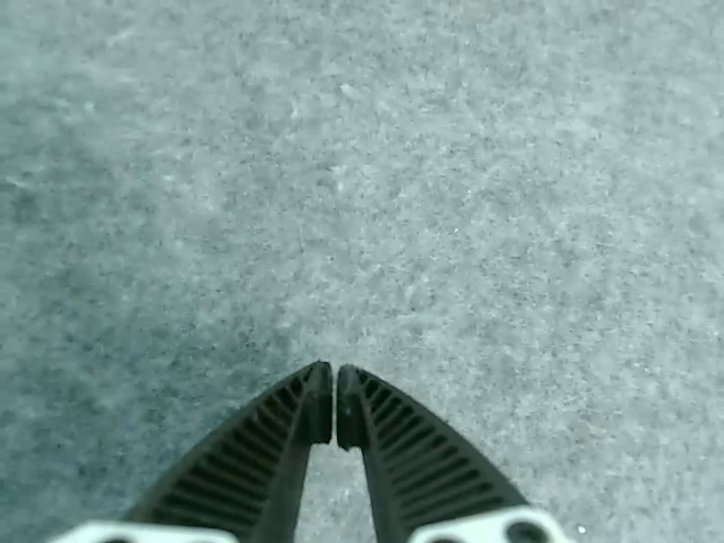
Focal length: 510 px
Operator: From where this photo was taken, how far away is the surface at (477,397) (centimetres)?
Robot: I'd say 16.3 cm.
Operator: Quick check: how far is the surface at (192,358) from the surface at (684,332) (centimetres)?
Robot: They're about 16.5 cm apart.
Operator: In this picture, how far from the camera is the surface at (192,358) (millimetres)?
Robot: 155 mm from the camera.
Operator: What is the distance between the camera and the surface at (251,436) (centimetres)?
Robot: That's 9.9 cm.
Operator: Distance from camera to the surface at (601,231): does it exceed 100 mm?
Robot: Yes.
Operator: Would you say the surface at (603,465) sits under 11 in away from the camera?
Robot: Yes.
